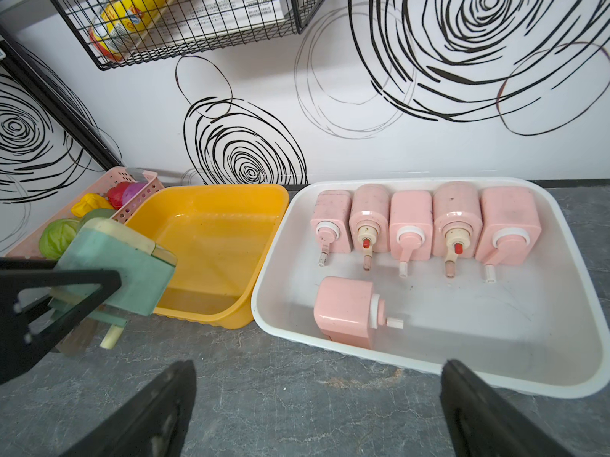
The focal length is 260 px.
Query: Is a small rightward camera yaw a good way to centre the white storage box located at <524, 327>?
Result: yes
Query: Which vertical edge of the picture, left or right, is furthest from the white storage box located at <524, 327>?
Result: left
